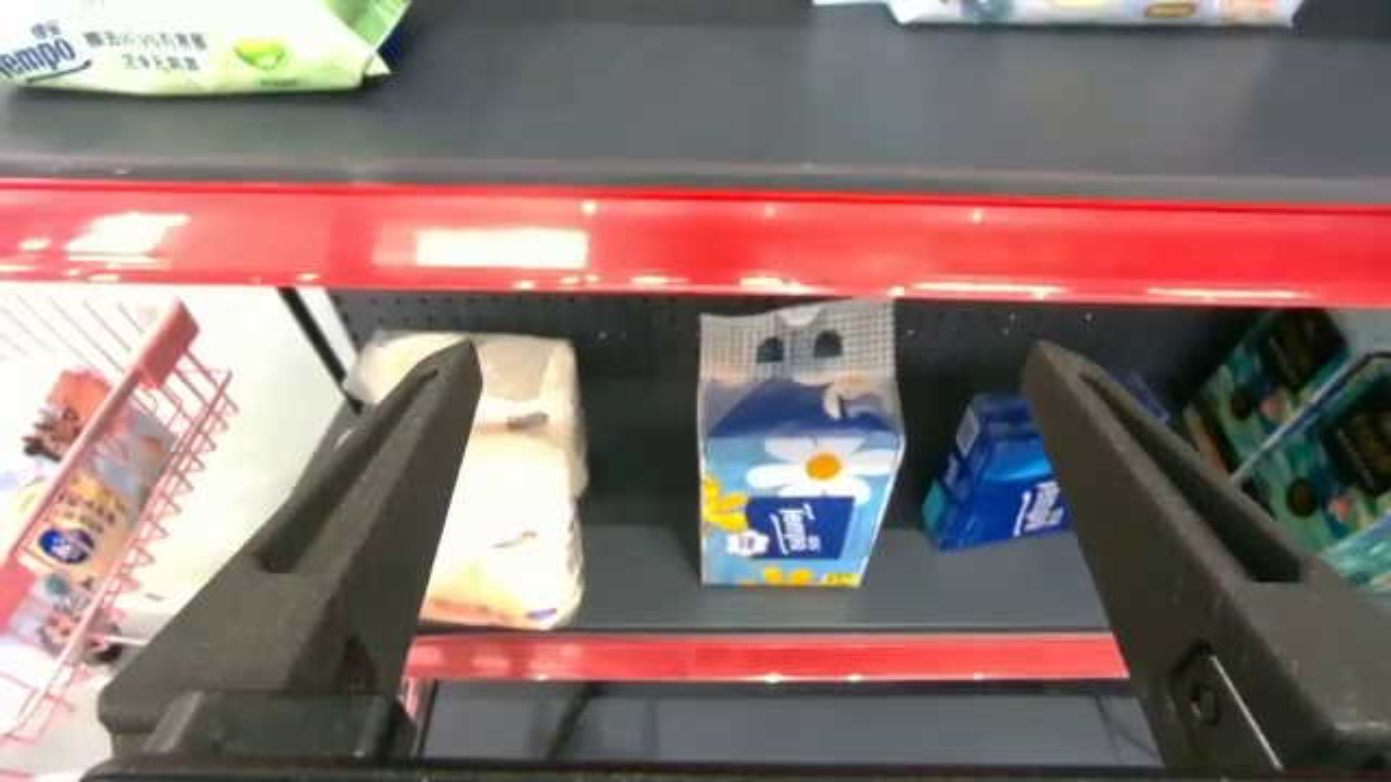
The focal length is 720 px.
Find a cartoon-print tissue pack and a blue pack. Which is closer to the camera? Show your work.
Cartoon-print tissue pack: at (798, 415), depth ≈ 47.4 cm
Blue pack: at (992, 502), depth ≈ 58.1 cm
Compare the depths: 47.4 < 58.1
Closer to the camera: cartoon-print tissue pack
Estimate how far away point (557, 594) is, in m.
0.560
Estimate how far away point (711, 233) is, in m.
0.281
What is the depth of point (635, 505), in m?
0.660
